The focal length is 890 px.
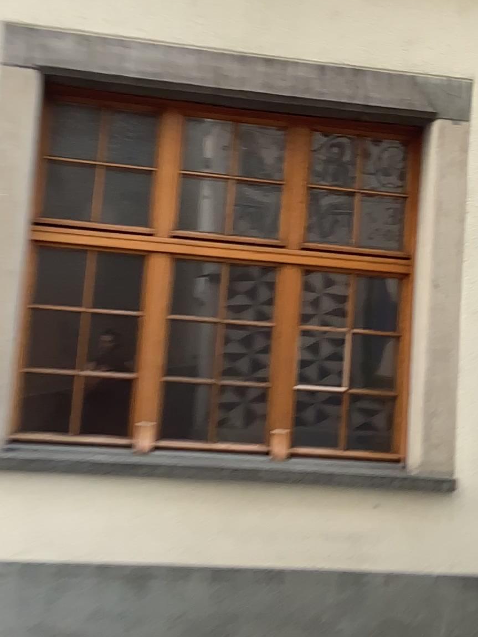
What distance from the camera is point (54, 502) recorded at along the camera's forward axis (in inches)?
168

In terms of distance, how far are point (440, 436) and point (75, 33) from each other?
108 inches

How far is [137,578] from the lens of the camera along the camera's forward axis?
4.30m

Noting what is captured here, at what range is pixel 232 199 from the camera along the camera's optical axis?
4698mm

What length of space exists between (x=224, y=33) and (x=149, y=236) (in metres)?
1.11

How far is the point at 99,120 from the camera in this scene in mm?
4601

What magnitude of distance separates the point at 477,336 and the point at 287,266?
1.06m

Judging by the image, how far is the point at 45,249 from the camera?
4.56m

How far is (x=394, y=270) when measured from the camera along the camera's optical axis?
4.80m

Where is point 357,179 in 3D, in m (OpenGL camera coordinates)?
(0.65, 0.77, -4.85)

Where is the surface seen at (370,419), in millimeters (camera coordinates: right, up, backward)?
(692, -533, -4741)

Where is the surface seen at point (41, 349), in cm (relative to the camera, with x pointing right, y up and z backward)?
(-99, -15, -456)

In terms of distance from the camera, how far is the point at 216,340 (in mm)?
4671

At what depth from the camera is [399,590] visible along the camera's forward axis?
447cm

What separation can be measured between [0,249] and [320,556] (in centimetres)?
215

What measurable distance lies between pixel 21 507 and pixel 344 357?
1.78m

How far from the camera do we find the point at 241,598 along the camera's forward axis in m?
4.36
